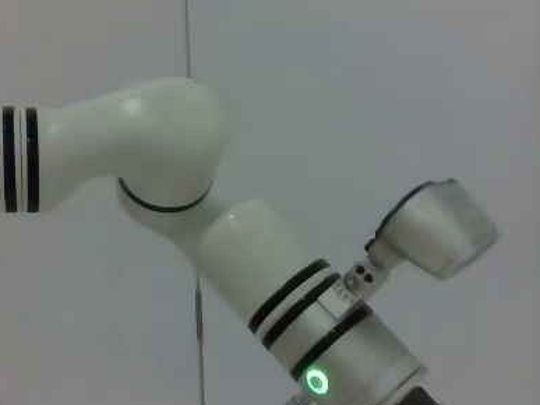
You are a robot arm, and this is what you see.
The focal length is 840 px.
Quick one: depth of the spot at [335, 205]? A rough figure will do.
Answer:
The camera is separated from the spot at [335, 205] by 78 cm.
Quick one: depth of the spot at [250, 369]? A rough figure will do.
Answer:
The camera is separated from the spot at [250, 369] by 76 cm.
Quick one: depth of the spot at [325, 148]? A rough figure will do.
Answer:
The camera is separated from the spot at [325, 148] by 78 cm.
